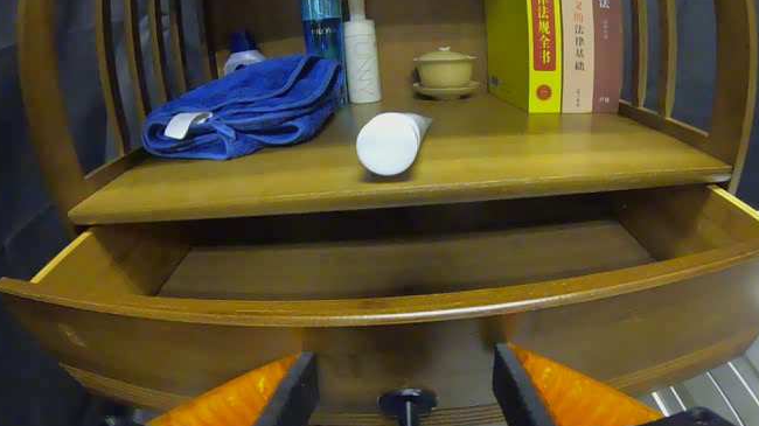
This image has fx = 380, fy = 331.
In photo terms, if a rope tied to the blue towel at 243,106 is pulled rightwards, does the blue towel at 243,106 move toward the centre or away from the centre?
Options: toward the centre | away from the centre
toward the centre
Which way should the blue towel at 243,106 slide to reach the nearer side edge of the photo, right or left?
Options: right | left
left
